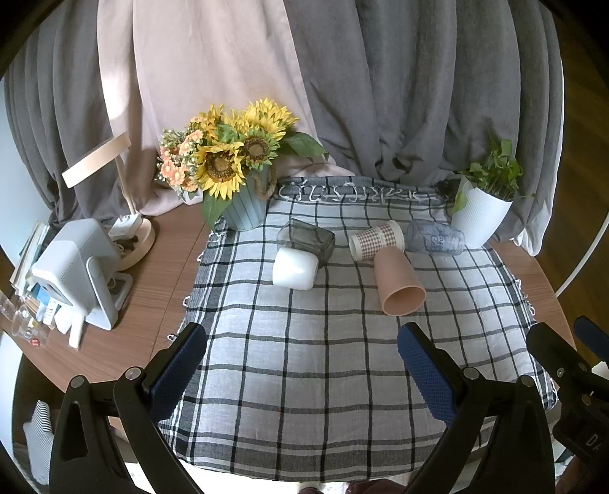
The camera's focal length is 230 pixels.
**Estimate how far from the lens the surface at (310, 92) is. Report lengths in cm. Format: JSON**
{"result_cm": 46.0}

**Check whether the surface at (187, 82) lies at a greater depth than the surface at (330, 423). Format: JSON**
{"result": true}

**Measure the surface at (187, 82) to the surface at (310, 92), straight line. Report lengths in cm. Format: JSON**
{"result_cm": 28.9}

